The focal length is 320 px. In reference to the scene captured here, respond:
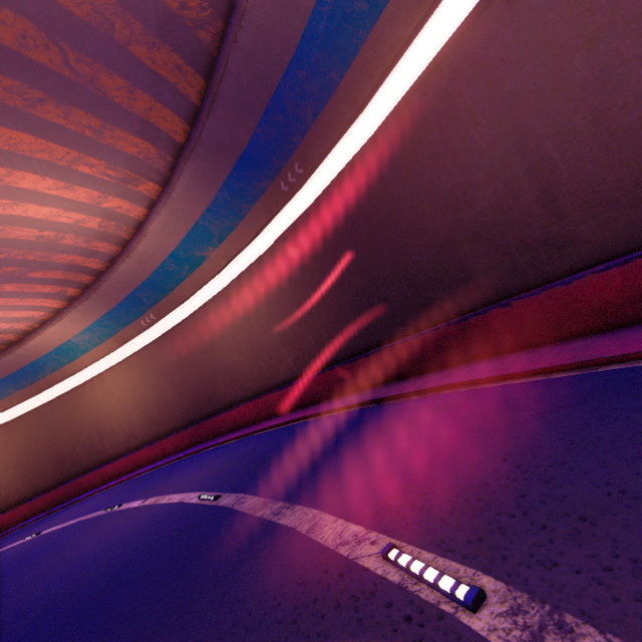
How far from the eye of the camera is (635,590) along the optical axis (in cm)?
217

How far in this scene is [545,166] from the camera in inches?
279

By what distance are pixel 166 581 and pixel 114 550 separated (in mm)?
4156

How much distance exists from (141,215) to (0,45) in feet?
25.4

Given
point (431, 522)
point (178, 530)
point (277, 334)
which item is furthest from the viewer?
point (277, 334)

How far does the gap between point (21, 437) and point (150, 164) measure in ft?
85.3

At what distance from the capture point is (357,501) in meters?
4.98

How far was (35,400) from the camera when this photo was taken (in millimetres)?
25500

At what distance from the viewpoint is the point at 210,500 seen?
8.45m

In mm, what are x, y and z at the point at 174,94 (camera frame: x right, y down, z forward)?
(-4782, -7361, 10445)

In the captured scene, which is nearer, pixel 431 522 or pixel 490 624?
pixel 490 624

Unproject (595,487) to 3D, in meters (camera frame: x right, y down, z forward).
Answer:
(2.69, 1.63, 3.15)

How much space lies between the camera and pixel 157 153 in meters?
12.4

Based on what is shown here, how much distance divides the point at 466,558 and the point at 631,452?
6.84 ft

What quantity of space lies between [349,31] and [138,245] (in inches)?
520

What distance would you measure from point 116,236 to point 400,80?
570 inches

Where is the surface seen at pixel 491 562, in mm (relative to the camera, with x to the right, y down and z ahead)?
(1525, 2164, 2879)

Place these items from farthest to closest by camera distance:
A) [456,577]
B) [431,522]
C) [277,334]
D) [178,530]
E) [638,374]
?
[277,334], [178,530], [638,374], [431,522], [456,577]

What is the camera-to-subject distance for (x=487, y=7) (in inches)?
273

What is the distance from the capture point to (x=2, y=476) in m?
25.1

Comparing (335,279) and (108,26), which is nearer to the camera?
(108,26)

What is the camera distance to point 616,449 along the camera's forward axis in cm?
350

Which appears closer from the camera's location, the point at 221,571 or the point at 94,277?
the point at 221,571
